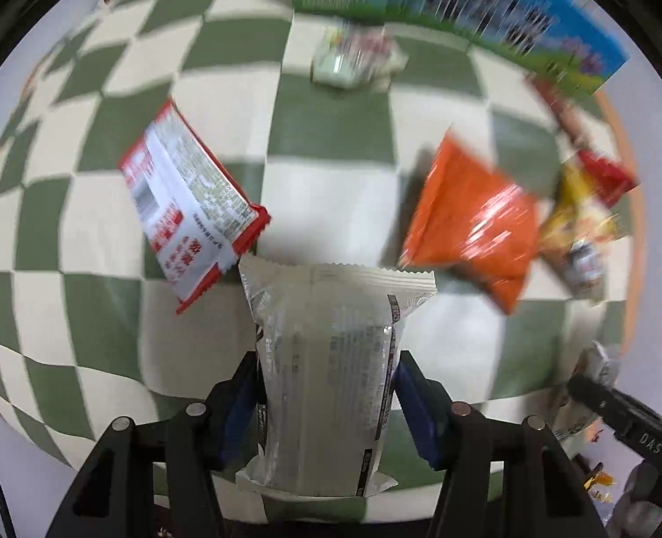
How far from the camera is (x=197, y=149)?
155 mm

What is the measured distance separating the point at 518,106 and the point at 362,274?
0.774 ft

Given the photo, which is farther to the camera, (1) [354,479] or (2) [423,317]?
(2) [423,317]

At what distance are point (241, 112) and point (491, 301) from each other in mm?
215

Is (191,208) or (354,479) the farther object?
(191,208)

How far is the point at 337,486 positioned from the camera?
8.3 centimetres

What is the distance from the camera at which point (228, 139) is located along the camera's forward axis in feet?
0.512

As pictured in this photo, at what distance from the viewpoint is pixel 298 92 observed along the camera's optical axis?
0.163 metres

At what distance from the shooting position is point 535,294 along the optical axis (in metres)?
0.164

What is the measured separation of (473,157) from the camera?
152 millimetres

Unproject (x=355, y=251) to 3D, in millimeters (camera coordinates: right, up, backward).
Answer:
(15, 11, -162)

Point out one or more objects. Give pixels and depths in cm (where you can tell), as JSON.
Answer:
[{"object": "checkered table", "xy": [333, 218], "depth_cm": 16.1}, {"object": "blue box", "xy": [523, 32]}, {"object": "silver-white snack packet", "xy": [331, 360], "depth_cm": 8.5}, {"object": "red-and-white packet", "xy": [187, 204], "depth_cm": 15.4}, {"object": "orange bag", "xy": [475, 222], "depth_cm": 14.6}]

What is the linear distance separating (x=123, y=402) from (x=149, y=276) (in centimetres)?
10.7

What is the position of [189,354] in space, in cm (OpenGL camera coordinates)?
(-9.1, -5.4, -15.2)

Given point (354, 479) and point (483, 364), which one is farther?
point (483, 364)

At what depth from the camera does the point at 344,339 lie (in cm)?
8.5

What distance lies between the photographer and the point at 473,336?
0.164 m

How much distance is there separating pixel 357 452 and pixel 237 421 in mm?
46
